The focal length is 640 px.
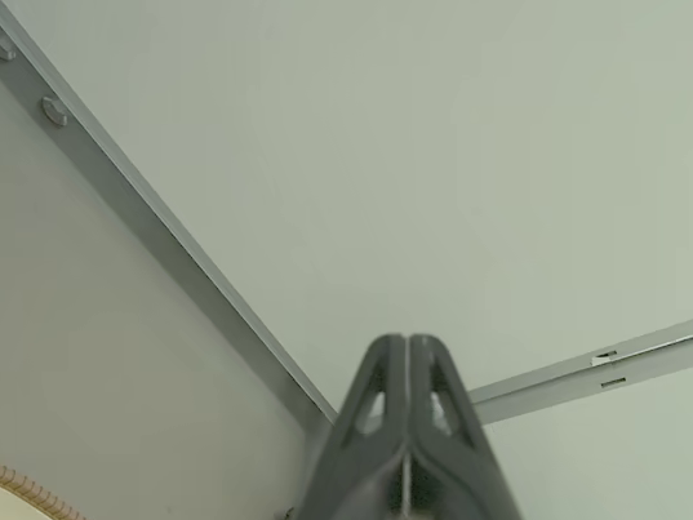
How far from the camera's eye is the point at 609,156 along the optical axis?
2.178 feet

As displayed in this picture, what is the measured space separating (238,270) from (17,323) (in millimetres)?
263

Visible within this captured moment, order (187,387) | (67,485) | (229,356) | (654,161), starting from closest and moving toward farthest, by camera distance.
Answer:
(67,485) → (654,161) → (187,387) → (229,356)

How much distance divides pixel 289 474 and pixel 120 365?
31.2cm

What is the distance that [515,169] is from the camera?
684mm

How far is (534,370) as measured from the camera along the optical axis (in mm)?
839

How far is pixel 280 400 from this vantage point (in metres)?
0.938

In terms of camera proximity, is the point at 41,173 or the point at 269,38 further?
the point at 41,173

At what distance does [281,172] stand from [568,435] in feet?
1.834

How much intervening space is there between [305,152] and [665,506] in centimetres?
80.0

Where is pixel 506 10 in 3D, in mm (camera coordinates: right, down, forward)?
(148, -228, 597)

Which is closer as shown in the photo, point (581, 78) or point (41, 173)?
point (581, 78)

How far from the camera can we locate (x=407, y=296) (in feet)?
2.593

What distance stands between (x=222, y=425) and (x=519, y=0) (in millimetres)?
584

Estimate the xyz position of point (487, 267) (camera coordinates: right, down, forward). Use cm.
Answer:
(17.0, 1.0, 75.6)

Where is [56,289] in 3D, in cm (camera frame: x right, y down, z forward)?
(-29.3, 3.1, 66.3)

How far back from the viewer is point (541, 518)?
1004mm

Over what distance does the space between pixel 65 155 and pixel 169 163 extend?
0.425ft

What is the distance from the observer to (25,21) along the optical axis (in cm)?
65.7

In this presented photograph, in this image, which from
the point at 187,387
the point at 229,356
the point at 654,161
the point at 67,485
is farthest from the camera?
the point at 229,356

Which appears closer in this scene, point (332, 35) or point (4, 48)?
point (332, 35)

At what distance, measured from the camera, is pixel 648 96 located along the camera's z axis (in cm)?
62.4

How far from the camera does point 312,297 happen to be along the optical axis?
2.654ft
